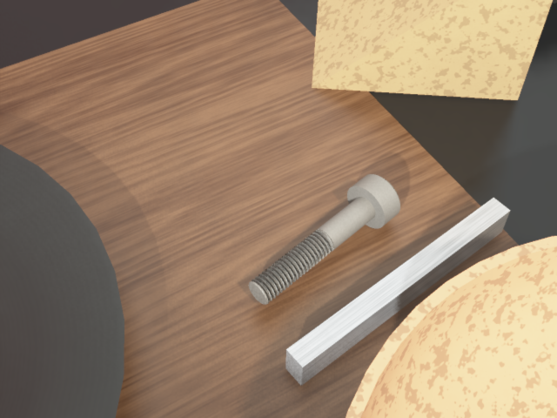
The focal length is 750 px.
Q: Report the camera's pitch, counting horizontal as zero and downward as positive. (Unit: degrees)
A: about 51°
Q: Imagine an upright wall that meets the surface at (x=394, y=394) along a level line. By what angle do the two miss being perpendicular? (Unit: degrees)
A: about 71°
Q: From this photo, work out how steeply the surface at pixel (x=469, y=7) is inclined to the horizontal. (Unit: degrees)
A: about 90°
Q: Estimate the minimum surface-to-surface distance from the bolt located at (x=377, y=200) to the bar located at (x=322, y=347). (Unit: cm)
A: about 1.9 centimetres
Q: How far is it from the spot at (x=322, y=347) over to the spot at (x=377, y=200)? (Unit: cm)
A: about 6.2 centimetres
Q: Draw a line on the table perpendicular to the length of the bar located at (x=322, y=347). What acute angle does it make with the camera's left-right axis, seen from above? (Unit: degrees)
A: about 50°
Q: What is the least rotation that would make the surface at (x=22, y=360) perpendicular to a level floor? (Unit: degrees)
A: about 71°
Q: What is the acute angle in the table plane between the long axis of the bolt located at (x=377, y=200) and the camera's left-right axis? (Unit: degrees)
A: about 44°
